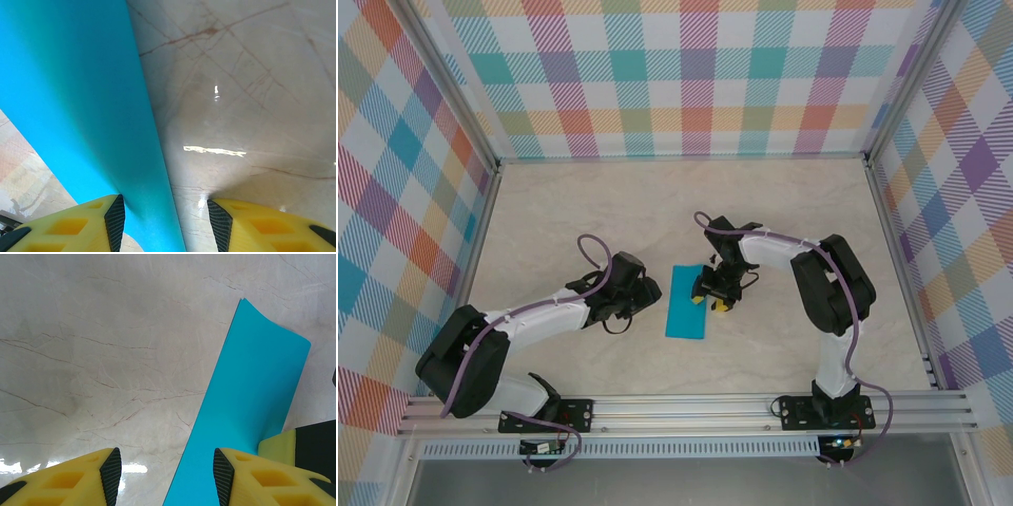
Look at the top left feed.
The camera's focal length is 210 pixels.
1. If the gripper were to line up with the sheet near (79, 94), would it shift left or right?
Left
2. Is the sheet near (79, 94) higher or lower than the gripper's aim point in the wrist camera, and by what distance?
Up 5.3 centimetres
